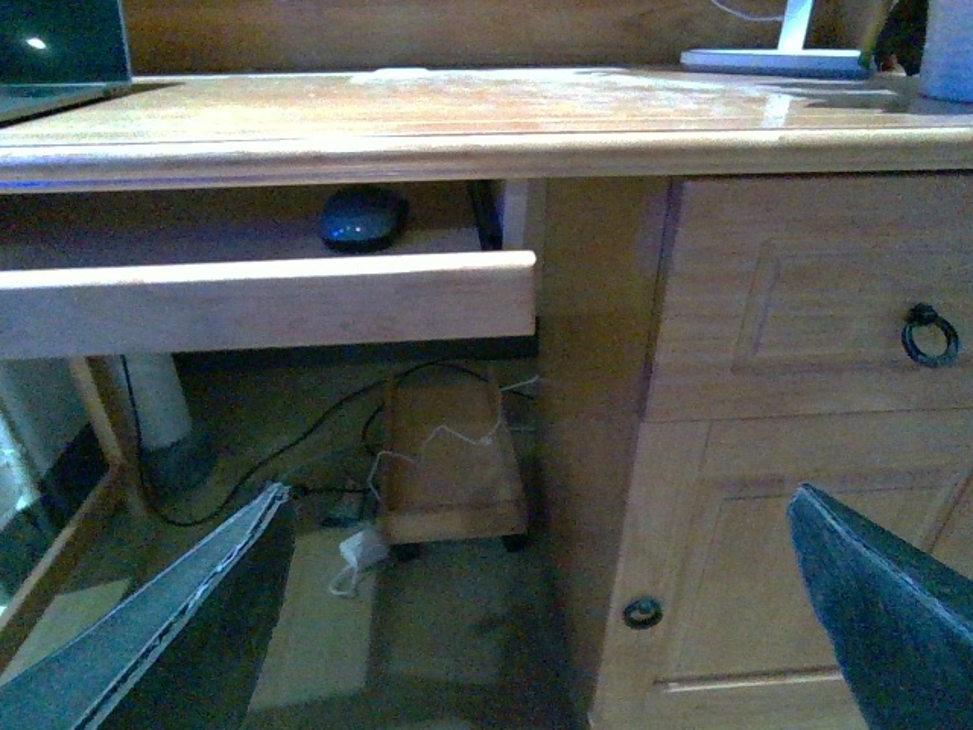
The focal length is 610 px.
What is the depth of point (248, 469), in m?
1.314
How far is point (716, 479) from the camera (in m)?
0.532
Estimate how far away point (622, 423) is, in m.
0.550
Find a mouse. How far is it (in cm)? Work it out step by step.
Position in the image: (362, 219)
Endpoints: (321, 219), (406, 219)
Size in the image = 406 − 321 = 85 px
Physical size ≈ 5.3 cm
Distance from the camera = focal length × physical size / size in the image = 610 × 5.3 / 85 = 38.0 cm
